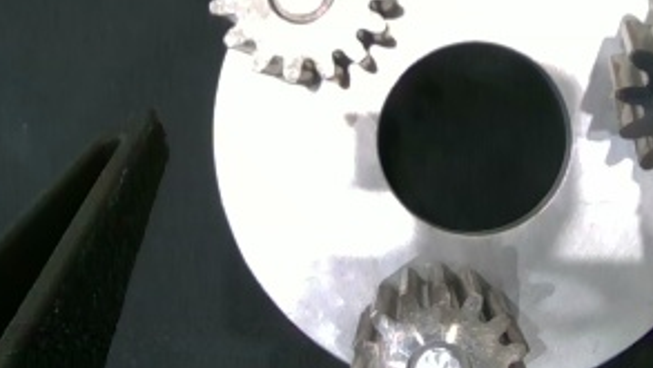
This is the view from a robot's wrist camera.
Relative to the camera, the spot at 504,177 sits at a depth of 19.2 cm.
The depth of the spot at 290,3 is 16.3 cm.
The estimated depth of the spot at 373,351 from the camera is 16.9 cm.
